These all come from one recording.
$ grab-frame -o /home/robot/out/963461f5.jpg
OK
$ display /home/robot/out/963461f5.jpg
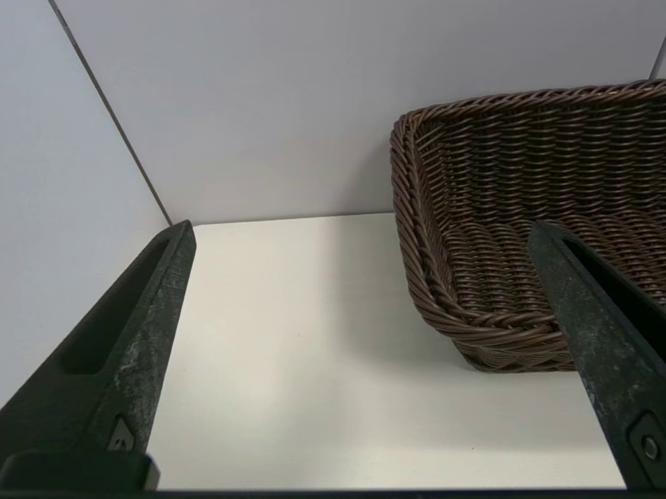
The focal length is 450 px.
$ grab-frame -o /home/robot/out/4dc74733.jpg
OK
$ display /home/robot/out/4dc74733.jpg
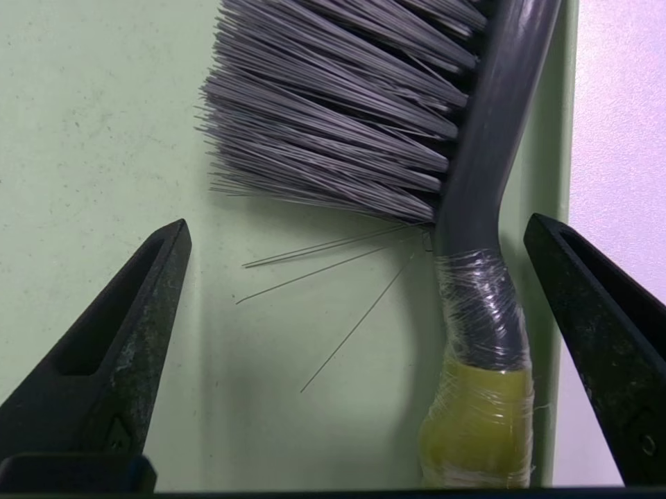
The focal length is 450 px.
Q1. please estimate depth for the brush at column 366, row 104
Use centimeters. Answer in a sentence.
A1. Looking through the camera, the brush at column 366, row 104 is about 10.8 cm away.

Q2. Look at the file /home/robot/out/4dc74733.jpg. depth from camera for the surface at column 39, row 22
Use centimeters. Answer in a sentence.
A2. The surface at column 39, row 22 is at a depth of 13.9 cm.

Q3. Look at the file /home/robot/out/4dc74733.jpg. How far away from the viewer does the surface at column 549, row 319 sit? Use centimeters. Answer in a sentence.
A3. The picture puts the surface at column 549, row 319 at a depth of 13.5 cm.

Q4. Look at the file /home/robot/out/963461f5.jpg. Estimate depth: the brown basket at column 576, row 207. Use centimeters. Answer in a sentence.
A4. The camera sees the brown basket at column 576, row 207 at a depth of 36.0 cm.

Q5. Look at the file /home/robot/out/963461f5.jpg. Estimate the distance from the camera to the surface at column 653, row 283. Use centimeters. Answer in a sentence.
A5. The surface at column 653, row 283 sits 30.8 cm from the camera.

